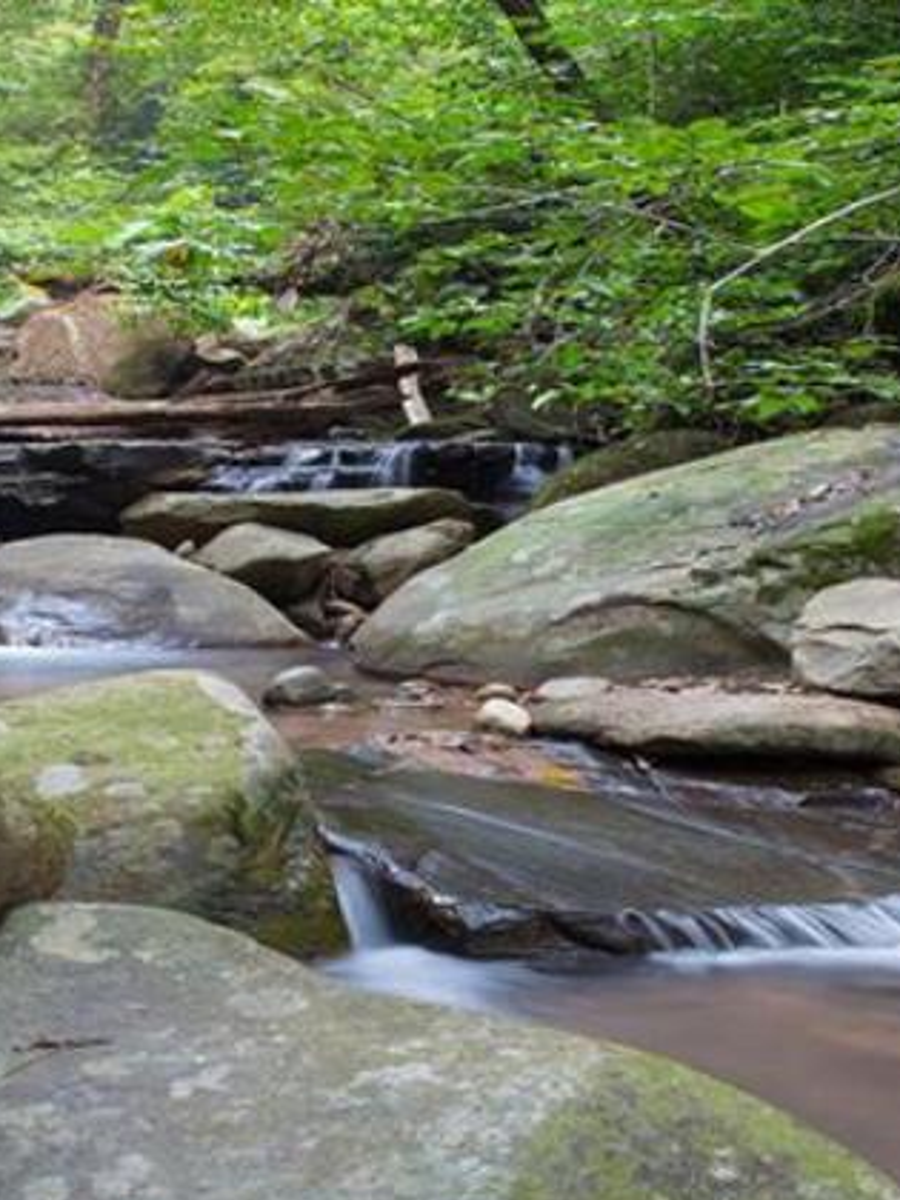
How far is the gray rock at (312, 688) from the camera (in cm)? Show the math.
Endpoints: (263, 691), (351, 691)
Real size ≈ 37.6 cm
Size in pixels = 351 - 263 = 88 px
Focal length ≈ 1420 px
Distance = focal length · real size / size in pixels = 1420 · 37.6 / 88 = 606.7 cm
